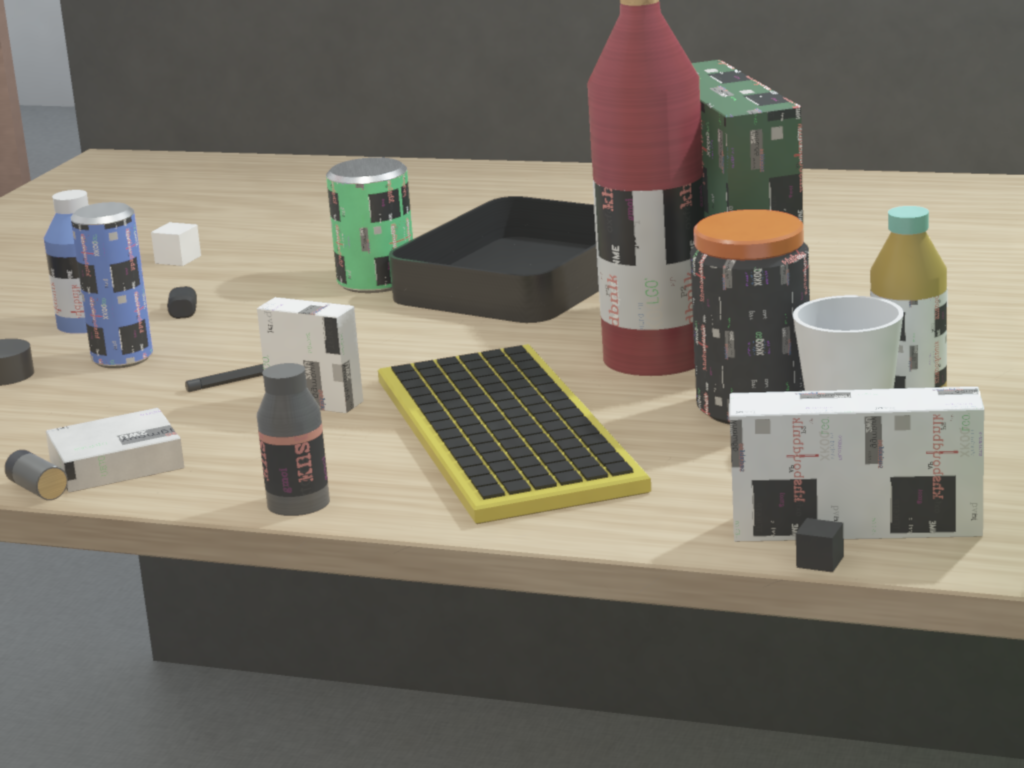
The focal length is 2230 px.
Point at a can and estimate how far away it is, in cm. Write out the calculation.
Location: (368, 220)
Edges: (365, 158), (377, 292)
Apparent size = √((377 − 365)² + (292 − 158)²) = 135 px
True size ≈ 12.4 cm
Distance = focal length × true size ÷ apparent size = 2230 × 12.4 ÷ 135 = 204.8 cm
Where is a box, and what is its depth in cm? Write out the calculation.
Location: (315, 348)
Edges: (263, 360), (358, 351)
Apparent size = √((358 − 263)² + (360 − 351)²) = 95 px
True size ≈ 8.0 cm
Distance = focal length × true size ÷ apparent size = 2230 × 8.0 ÷ 95 = 187.8 cm
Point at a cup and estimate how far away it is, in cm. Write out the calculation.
Location: (848, 343)
Edges: (798, 344), (898, 341)
Apparent size = √((898 − 798)² + (344 − 341)²) = 100 px
True size ≈ 7.1 cm
Distance = focal length × true size ÷ apparent size = 2230 × 7.1 ÷ 100 = 158.3 cm
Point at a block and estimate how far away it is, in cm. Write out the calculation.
Location: (819, 545)
Edges: (816, 570), (822, 520)
Apparent size = √((822 − 816)² + (570 − 520)²) = 50 px
True size ≈ 3.3 cm
Distance = focal length × true size ÷ apparent size = 2230 × 3.3 ÷ 50 = 147.2 cm
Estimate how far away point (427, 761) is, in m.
2.574
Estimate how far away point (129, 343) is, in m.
1.891
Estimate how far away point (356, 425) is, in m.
1.742
